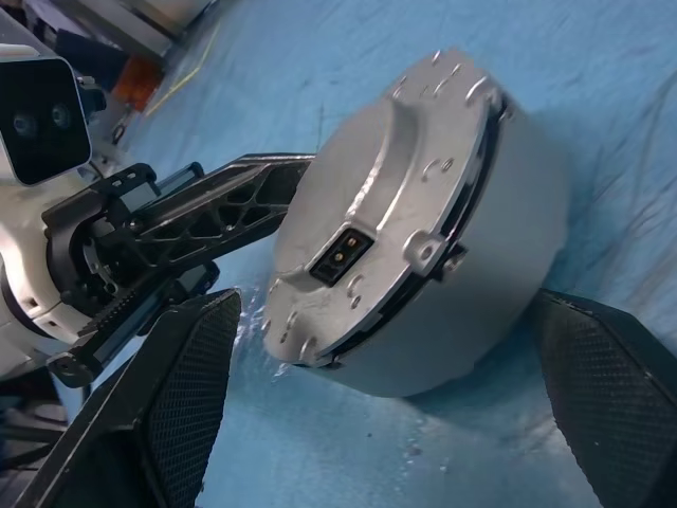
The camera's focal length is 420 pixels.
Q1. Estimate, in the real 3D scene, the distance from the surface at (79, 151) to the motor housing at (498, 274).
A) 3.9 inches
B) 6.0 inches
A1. B) 6.0 inches

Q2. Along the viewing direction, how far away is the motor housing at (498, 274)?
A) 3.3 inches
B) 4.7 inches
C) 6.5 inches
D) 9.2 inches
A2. A) 3.3 inches

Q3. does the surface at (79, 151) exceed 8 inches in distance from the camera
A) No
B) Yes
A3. A) No

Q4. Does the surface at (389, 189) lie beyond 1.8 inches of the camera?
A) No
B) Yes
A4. B) Yes

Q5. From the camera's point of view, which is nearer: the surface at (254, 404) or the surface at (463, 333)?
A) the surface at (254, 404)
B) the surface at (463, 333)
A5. B) the surface at (463, 333)

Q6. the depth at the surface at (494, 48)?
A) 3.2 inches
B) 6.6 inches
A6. B) 6.6 inches

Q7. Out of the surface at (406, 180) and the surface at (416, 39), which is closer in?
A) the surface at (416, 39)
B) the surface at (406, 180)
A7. B) the surface at (406, 180)

